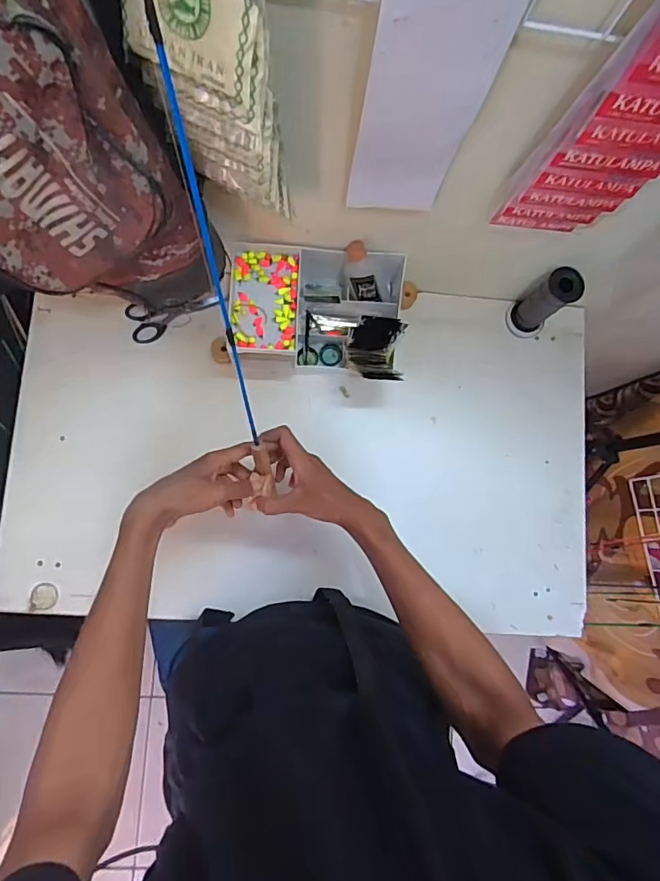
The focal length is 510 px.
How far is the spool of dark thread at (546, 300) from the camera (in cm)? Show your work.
Edge pixels: (512, 325), (581, 274)
Real size across the line of sight ~ 12.3 cm
Size in pixels = sqrt((581 - 512)**2 + (325 - 274)**2) = 86 px
Depth = focal length * real size / size in pixels = 510 * 12.3 / 86 = 72.9 cm
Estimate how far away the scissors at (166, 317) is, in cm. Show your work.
Edge pixels: (124, 313), (216, 305)
Real size across the line of sight ~ 13.3 cm
Size in pixels = sqrt((216 - 124)**2 + (313 - 305)**2) = 92 px
Depth = focal length * real size / size in pixels = 510 * 13.3 / 92 = 73.7 cm
